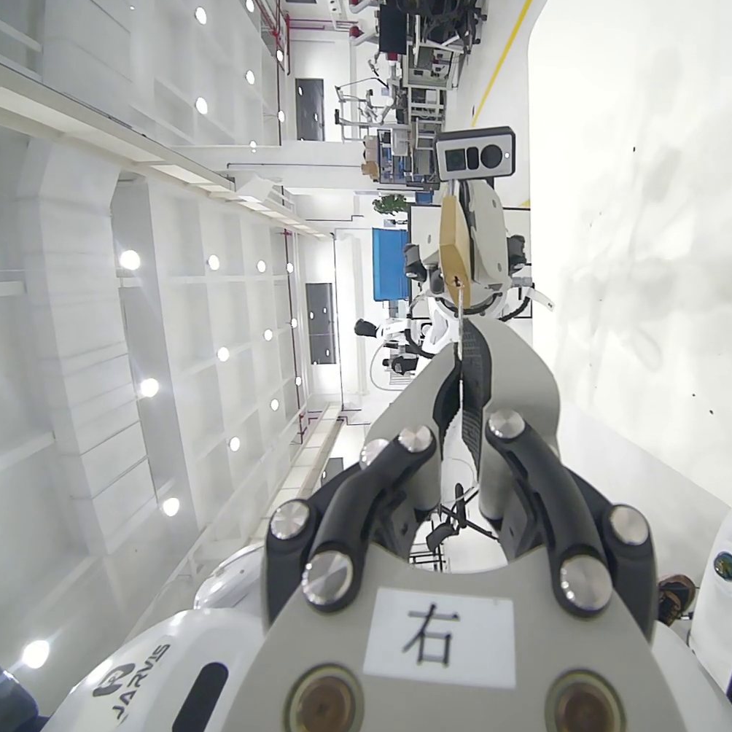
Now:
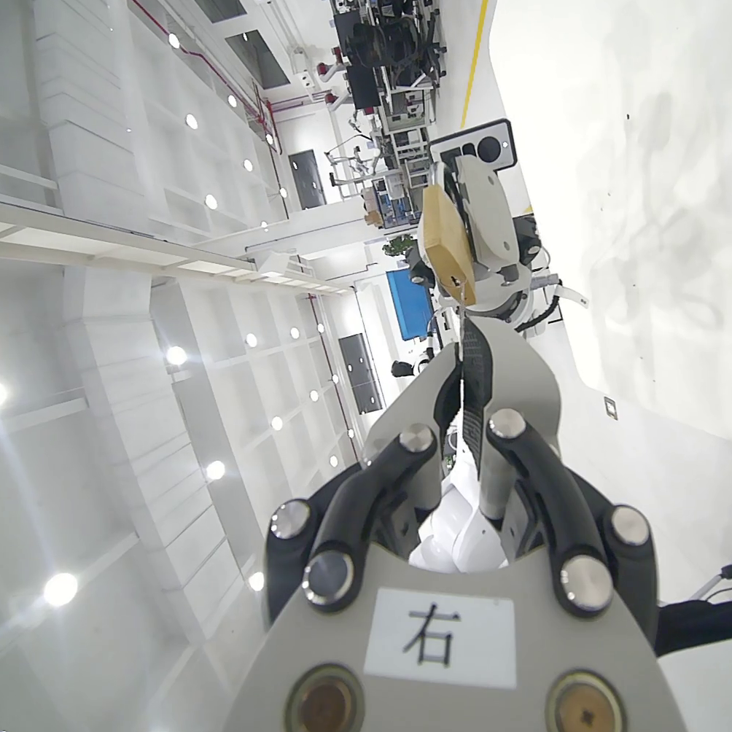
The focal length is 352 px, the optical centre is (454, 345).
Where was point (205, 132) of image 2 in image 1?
[212, 30]
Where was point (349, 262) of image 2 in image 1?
[334, 208]
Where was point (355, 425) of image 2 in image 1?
[304, 373]
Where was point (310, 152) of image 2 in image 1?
[320, 82]
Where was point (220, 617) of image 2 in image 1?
[127, 534]
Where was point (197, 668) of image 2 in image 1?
[94, 580]
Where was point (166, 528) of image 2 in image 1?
[85, 436]
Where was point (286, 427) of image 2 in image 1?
[232, 360]
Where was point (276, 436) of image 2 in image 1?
[220, 366]
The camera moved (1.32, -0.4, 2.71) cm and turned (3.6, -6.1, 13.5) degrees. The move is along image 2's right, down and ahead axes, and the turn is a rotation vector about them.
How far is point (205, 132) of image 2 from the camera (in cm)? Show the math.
Match in image 1: (212, 30)
Lens distortion: too large to triangulate
Depth: about 446.8 cm
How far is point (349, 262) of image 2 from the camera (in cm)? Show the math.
Match in image 1: (334, 208)
Lens distortion: small
Corrected for the turn = (334, 208) rotated by (-3.6, 6.1, -13.5) degrees = (352, 262)
Disparity in x = 352 - 349 = 3 px, too small to triangulate
Depth: about 633.1 cm
